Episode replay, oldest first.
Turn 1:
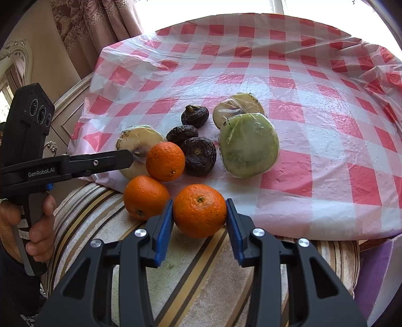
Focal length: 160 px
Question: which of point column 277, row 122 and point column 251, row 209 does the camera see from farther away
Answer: point column 277, row 122

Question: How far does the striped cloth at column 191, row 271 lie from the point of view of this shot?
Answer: 94 mm

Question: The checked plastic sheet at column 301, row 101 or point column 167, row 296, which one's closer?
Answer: point column 167, row 296

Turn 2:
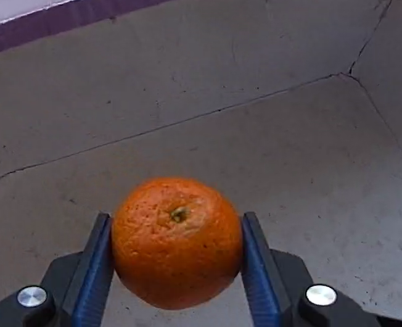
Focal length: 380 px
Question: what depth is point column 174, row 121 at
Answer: 251 mm

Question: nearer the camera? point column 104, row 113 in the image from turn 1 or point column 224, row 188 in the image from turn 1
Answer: point column 224, row 188 in the image from turn 1

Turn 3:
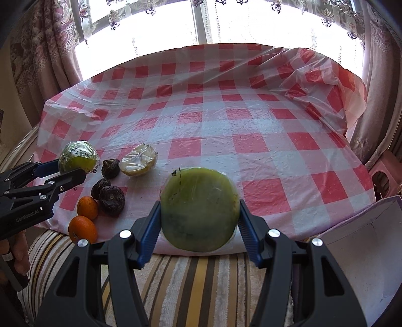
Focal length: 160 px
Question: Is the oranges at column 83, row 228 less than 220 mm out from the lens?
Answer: yes

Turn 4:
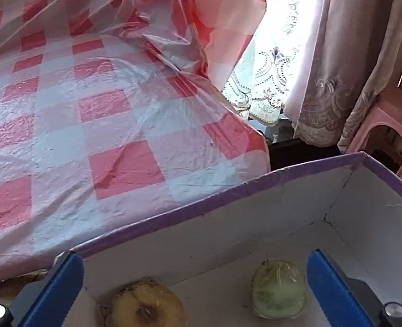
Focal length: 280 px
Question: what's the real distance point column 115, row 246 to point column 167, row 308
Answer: 83 mm

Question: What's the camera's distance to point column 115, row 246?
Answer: 184 mm

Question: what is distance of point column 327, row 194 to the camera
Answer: 288 mm

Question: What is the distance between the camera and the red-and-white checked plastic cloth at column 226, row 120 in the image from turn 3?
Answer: 320 mm

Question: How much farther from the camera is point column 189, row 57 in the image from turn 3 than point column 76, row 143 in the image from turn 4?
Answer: 248 mm

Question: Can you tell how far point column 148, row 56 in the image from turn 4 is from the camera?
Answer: 398 mm

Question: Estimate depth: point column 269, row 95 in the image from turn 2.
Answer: 268 mm

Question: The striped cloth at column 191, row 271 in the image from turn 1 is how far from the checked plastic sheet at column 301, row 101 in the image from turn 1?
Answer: 285 mm

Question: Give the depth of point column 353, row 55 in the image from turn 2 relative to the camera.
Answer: 260 mm

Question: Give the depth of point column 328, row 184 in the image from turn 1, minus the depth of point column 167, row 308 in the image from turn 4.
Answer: -98 mm

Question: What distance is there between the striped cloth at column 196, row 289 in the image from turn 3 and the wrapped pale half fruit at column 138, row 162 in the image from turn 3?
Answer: 184 mm

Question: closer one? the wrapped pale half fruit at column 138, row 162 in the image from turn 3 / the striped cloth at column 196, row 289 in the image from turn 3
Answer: the striped cloth

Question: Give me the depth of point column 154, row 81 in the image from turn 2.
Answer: 208 mm

